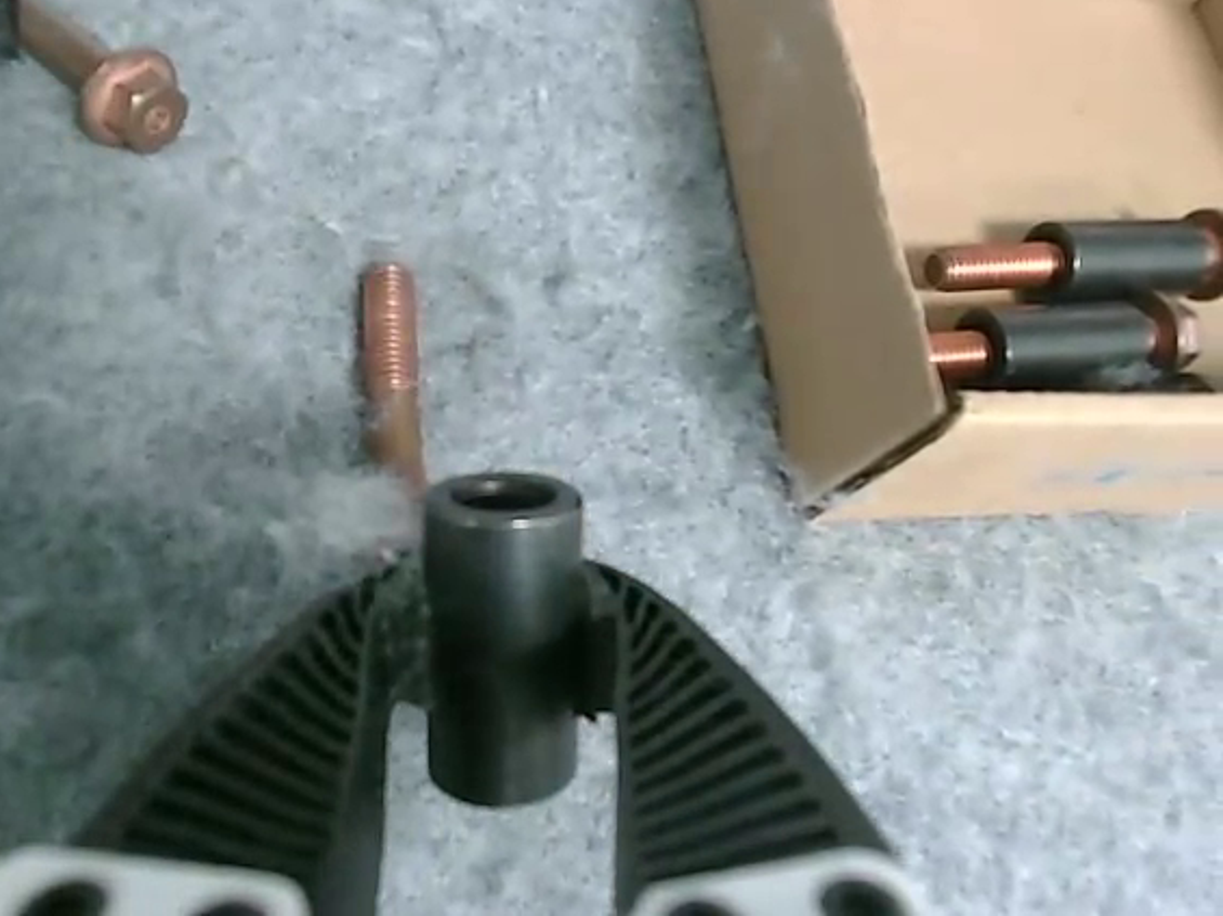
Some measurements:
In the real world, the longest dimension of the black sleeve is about 4.0 cm.
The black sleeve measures 1.8 cm across.
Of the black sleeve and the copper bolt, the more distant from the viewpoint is the copper bolt.
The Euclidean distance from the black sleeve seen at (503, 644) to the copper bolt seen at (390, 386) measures 6.7 cm.
